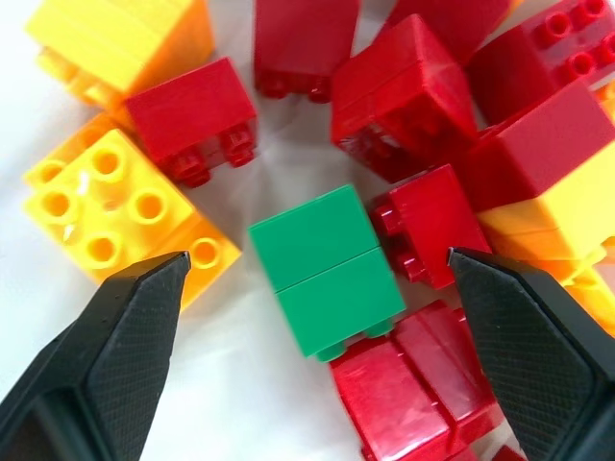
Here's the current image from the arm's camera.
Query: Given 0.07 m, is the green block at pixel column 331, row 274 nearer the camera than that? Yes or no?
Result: no
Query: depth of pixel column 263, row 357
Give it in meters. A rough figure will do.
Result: ~0.12 m
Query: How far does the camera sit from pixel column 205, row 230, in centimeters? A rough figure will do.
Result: ~11 cm
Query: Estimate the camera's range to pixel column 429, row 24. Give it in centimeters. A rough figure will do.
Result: ~11 cm
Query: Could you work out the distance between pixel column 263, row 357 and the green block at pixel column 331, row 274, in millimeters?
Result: ~38 mm
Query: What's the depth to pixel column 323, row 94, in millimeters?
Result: ~125 mm
